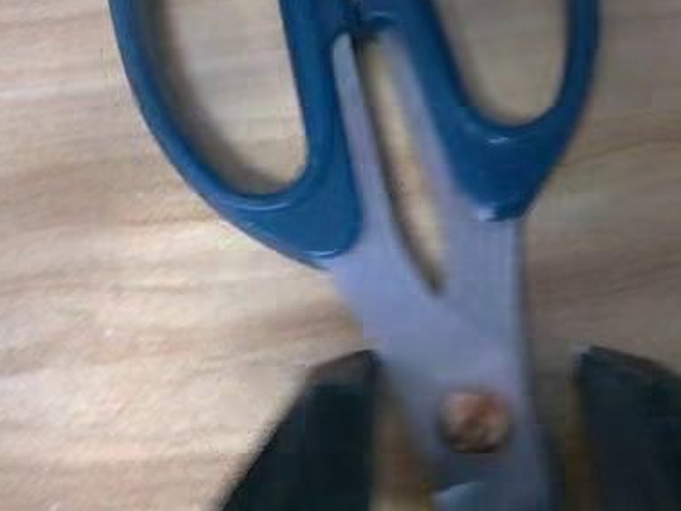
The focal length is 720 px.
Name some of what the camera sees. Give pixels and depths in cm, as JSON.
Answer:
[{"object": "dark blue-handled scissors", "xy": [383, 145], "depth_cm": 12.3}]

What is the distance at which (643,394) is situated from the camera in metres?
0.091

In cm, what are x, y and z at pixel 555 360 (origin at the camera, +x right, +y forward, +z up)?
(3.4, 11.1, -1.7)

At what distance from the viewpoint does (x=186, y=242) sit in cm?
12.9

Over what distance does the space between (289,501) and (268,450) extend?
11 millimetres

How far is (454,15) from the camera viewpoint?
0.418 ft

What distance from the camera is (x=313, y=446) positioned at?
0.273 feet

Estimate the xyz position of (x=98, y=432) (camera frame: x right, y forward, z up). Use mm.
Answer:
(-41, 124, -30)

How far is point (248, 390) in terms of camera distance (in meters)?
0.120

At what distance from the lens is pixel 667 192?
11.2 centimetres

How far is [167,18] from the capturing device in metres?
0.139

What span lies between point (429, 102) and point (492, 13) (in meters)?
0.022

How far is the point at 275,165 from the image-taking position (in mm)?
128
